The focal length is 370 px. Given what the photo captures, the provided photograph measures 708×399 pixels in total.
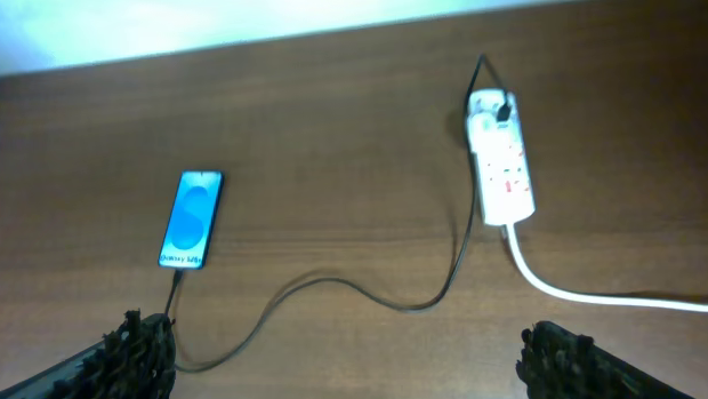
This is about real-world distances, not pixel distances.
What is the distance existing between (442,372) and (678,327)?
286mm

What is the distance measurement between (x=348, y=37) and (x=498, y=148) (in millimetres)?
347

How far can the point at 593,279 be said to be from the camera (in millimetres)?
471

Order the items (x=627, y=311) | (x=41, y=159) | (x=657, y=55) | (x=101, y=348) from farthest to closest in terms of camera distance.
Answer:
(x=41, y=159)
(x=657, y=55)
(x=627, y=311)
(x=101, y=348)

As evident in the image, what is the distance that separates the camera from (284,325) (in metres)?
0.504

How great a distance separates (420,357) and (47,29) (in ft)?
2.790

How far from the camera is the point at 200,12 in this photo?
0.648m

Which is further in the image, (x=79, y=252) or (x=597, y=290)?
(x=79, y=252)

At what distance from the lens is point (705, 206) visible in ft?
1.587

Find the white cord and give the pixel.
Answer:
(585, 297)

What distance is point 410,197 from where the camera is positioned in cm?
54.6

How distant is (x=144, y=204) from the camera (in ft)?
1.992

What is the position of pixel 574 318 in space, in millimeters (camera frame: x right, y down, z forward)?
(275, 148, 458)

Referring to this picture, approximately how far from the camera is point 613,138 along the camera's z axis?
53.6cm

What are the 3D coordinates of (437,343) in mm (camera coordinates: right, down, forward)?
(107, 183, 469)

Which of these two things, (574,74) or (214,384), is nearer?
(214,384)

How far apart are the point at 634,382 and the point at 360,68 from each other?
2.106ft

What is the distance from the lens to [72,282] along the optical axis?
22.53 inches
